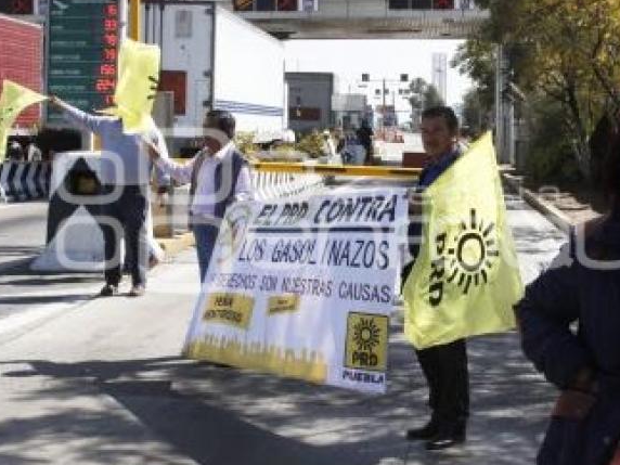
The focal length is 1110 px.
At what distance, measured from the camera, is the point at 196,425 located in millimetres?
6015

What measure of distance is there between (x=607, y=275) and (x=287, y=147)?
28636mm

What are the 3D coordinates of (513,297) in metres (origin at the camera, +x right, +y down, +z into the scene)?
(0.99, 0.32, 5.41)

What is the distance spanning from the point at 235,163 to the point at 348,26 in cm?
3729

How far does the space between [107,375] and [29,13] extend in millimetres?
40622

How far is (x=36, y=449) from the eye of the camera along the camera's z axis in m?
5.59

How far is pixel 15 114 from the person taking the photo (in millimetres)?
8945

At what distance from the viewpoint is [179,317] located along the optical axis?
9.34 meters

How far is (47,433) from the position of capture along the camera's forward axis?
5859 millimetres

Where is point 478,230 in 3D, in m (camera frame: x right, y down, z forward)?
(0.83, -0.01, 5.41)

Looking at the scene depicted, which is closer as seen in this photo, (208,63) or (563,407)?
(563,407)

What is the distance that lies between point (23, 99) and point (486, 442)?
5.10 metres

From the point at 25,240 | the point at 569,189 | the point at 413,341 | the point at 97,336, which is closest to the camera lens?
the point at 413,341

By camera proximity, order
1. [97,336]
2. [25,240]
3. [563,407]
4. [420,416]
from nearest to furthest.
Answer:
1. [563,407]
2. [420,416]
3. [97,336]
4. [25,240]

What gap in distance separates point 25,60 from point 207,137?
62.4 ft

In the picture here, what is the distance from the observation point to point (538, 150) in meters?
31.3

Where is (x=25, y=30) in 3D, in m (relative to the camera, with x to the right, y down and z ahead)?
(-6.51, -4.62, 25.71)

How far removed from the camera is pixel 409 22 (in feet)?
138

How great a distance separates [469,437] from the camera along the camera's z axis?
5807 mm

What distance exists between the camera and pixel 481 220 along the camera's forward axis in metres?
5.44

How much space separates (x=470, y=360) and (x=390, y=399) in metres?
1.42

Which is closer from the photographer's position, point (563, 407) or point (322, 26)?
point (563, 407)
